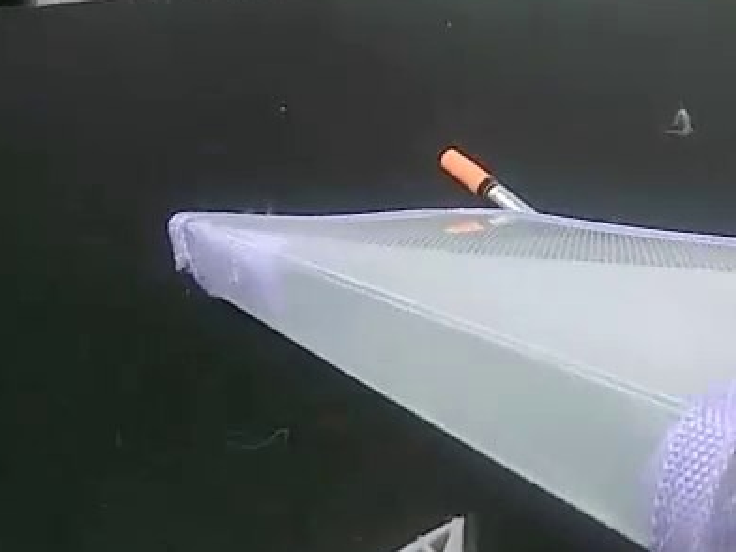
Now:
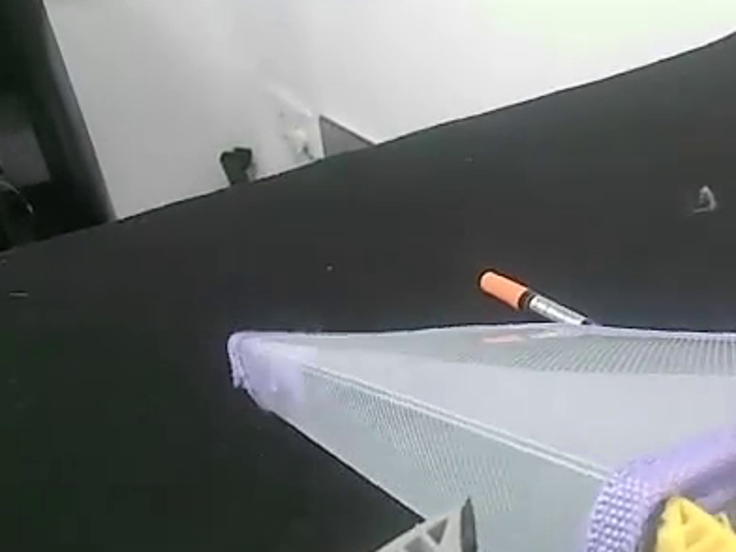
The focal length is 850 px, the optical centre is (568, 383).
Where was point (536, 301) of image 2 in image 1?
[496, 190]
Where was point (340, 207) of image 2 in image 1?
[300, 45]
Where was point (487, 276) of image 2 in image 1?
[448, 154]
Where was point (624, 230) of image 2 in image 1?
[596, 136]
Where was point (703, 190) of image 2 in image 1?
[680, 112]
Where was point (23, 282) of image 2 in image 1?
out of view
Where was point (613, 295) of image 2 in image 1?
[575, 203]
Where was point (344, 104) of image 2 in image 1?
out of view
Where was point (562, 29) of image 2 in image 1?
out of view
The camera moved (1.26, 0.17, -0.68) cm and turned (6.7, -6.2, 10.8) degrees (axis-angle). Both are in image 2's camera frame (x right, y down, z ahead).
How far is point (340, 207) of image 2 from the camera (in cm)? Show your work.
Same point in image 1: (300, 45)
Lens distortion: small
With the camera's turn undone = (300, 45) rotated by (-6.7, 6.2, -10.8) degrees = (360, 207)
Shift in x = 360 - 340 = 20 px
Pixels from centre = 360 - 568 = -208 px
Depth = (focal length * move right - pixels from centre * move ahead) / shift = (850 * 1.26 - (-208) * (-0.68)) / 20 = (1071 - 141.44) / 20 = 929.56 / 20 = 46.5 cm
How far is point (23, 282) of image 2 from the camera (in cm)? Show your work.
Same point in image 1: out of view, so can't triangulate
Depth: about 40.8 cm
